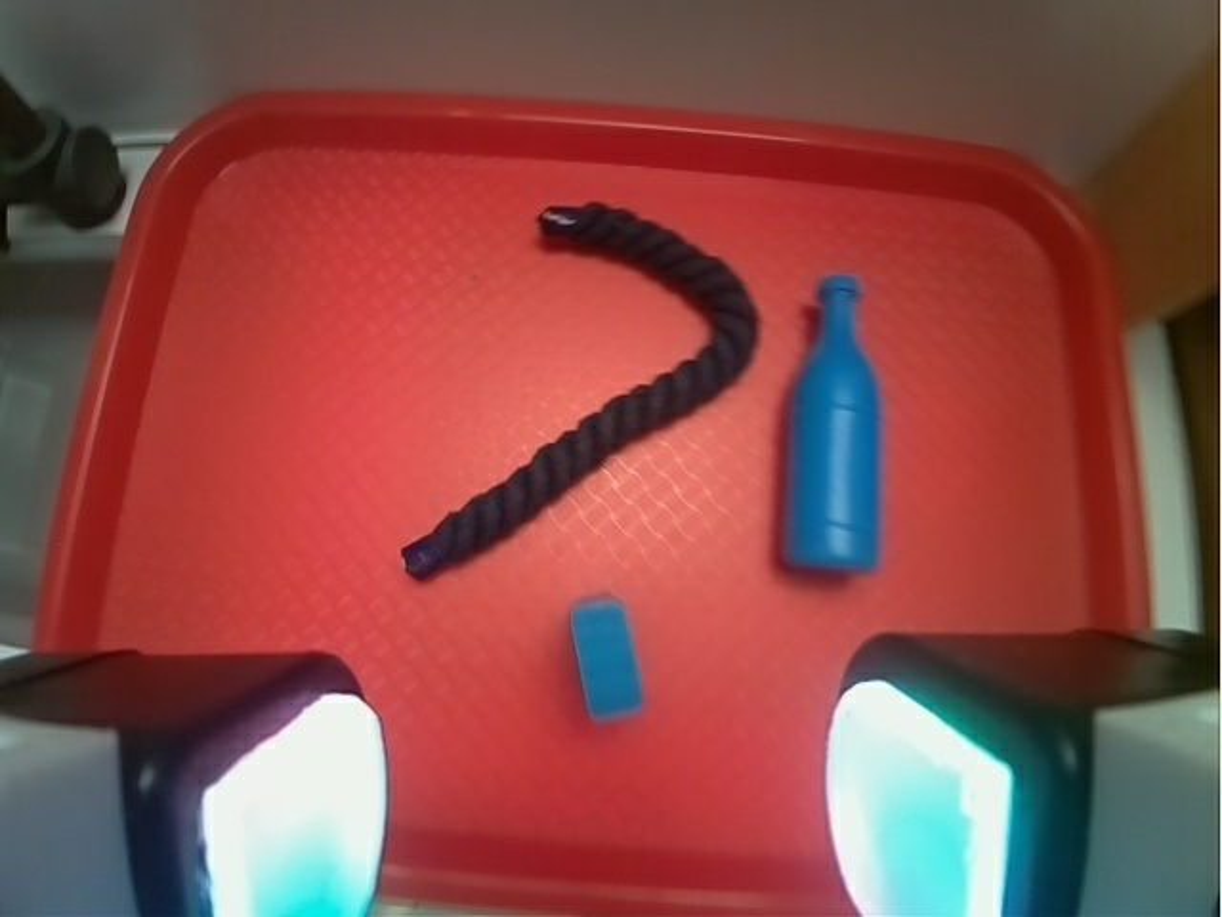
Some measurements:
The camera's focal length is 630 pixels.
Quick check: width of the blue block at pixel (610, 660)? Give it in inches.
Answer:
0.6 inches
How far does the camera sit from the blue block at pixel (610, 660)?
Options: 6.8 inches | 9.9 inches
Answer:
6.8 inches
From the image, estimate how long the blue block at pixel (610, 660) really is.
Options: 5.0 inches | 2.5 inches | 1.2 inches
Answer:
1.2 inches
